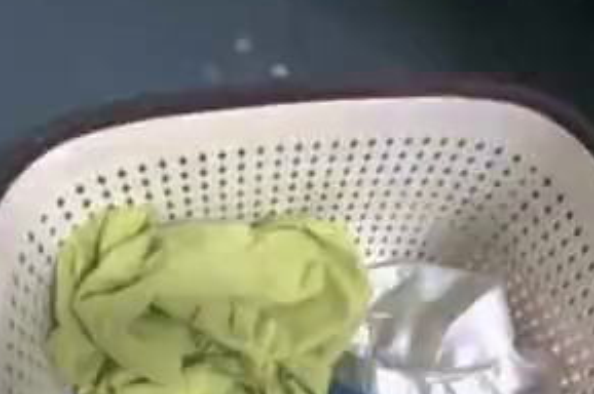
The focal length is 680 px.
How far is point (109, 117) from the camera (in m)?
0.400
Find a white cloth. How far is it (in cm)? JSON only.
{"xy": [436, 364], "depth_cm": 48.9}
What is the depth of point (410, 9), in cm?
75.8
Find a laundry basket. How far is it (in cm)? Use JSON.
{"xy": [469, 175], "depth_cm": 49.1}
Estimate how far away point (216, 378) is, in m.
0.470
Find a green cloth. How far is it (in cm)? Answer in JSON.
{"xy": [208, 310], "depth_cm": 45.2}
